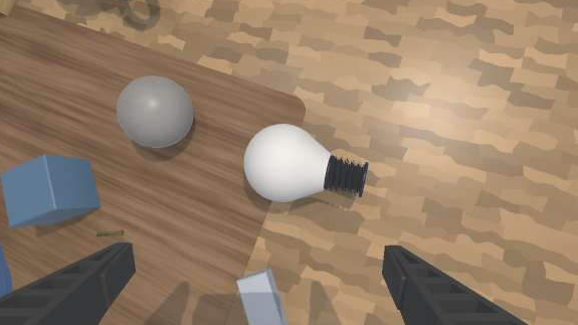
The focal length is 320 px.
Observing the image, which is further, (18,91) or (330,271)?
(18,91)

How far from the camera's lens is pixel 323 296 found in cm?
24.7

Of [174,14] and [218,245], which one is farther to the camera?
[174,14]

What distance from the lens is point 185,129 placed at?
254mm

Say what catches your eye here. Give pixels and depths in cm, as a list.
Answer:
- bolt [111,233]: 28.4 cm
- ball [155,112]: 23.2 cm
- cube [48,190]: 25.1 cm
- block [262,304]: 23.9 cm
- bulb [297,165]: 20.7 cm

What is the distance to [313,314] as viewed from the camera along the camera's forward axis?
9.74 inches

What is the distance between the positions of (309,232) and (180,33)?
0.21 metres

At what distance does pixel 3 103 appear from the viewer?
32.8 cm

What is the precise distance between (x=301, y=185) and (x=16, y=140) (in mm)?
301

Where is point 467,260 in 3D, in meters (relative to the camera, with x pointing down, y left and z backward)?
(0.069, -0.127, -0.229)

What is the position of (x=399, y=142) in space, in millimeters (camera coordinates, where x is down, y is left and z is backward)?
(-15, -85, -246)

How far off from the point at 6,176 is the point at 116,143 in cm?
8.3

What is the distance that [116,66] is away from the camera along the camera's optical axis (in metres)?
0.30

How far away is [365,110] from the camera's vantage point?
253mm

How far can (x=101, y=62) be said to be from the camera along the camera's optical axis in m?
0.31

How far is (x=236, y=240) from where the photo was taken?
0.26 meters

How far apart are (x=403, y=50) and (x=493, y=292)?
186 millimetres

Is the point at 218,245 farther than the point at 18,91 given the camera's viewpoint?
No
